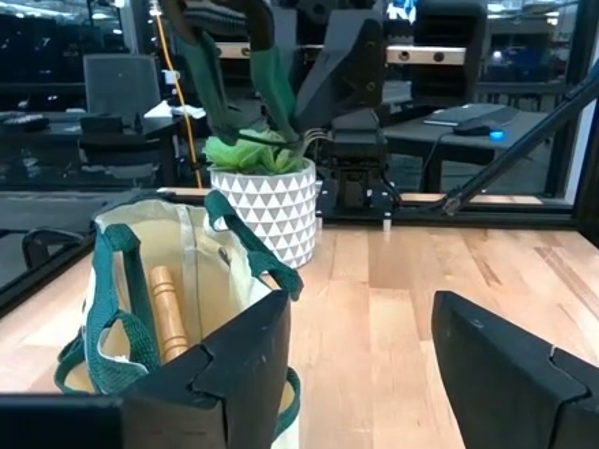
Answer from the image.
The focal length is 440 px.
closest between pixel (452, 273) and pixel (366, 399): Pixel (366, 399)
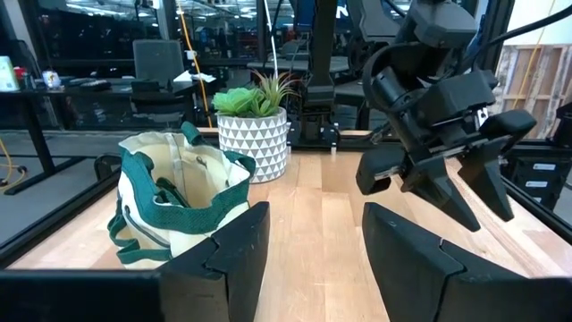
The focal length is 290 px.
closest between pixel (553, 89) and pixel (537, 215): Pixel (537, 215)
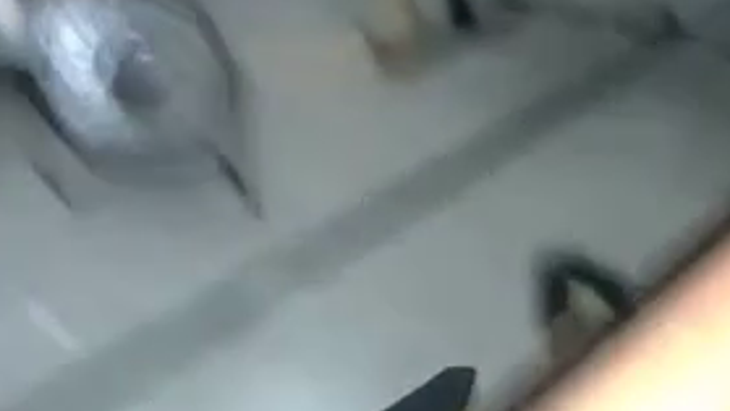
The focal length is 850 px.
closest between pixel (265, 56) and pixel (425, 268): Pixel (425, 268)
